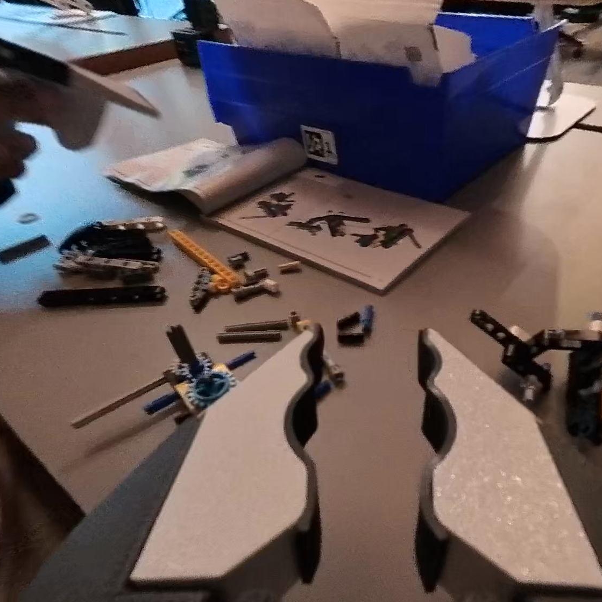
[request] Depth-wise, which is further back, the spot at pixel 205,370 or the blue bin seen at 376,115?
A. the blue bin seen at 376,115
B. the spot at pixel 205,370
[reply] A.
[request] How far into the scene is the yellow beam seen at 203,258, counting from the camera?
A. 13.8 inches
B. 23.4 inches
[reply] A.
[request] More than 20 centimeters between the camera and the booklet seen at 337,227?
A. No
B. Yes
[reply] B.
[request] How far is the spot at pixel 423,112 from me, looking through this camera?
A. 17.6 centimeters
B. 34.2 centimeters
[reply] B.
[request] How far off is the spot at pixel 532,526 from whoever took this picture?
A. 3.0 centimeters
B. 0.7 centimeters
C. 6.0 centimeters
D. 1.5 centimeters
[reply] C.
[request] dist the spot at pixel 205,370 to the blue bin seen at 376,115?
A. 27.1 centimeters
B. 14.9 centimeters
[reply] A.
